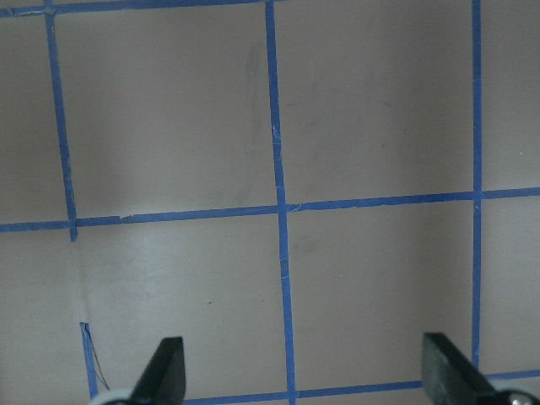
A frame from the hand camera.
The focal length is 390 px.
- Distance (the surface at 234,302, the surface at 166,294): 8.3 cm
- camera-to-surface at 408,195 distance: 47.3 cm
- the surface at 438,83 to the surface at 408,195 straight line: 13.4 cm
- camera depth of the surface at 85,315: 47.7 cm
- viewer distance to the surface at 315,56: 44.6 cm
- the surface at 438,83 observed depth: 45.6 cm
